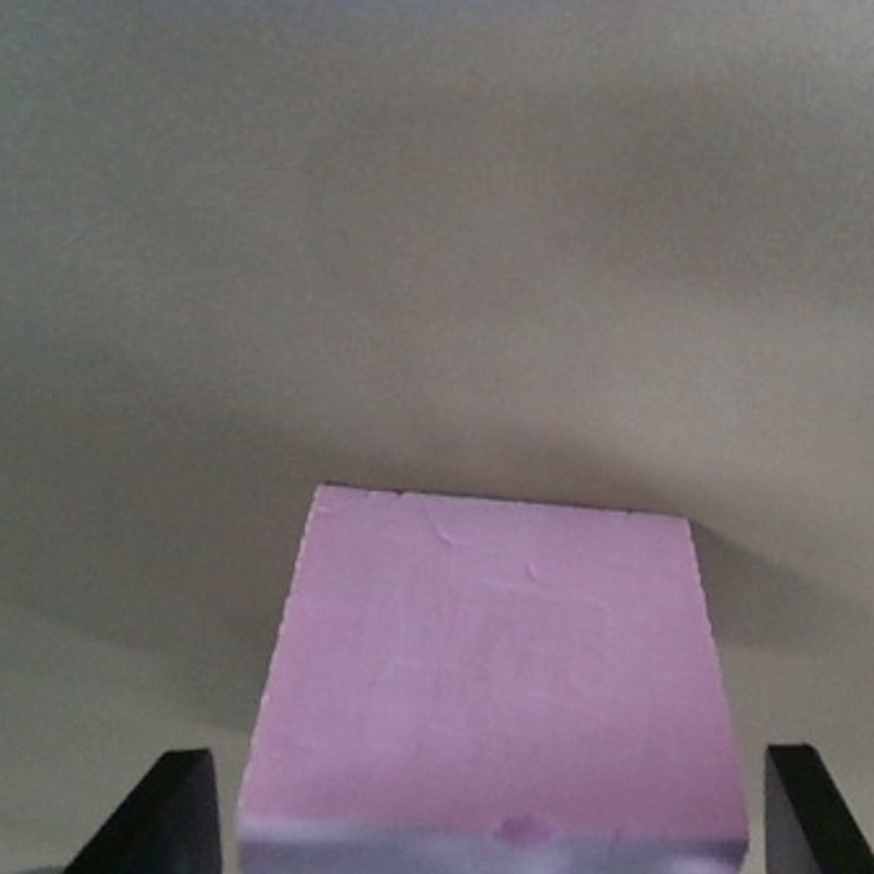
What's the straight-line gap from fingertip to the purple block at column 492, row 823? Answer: approximately 5.0cm
